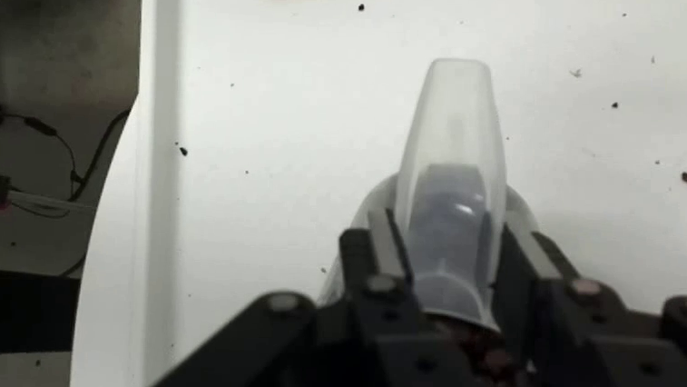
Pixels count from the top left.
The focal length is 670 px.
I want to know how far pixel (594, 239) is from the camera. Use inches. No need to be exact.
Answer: 14 in
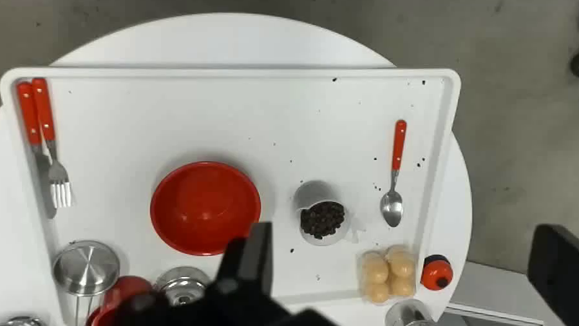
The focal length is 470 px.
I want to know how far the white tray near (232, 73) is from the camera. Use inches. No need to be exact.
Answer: 27 in
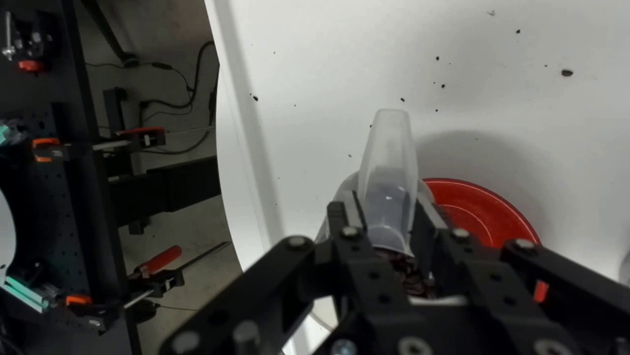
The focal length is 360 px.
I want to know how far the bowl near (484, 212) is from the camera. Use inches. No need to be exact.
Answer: 13 in
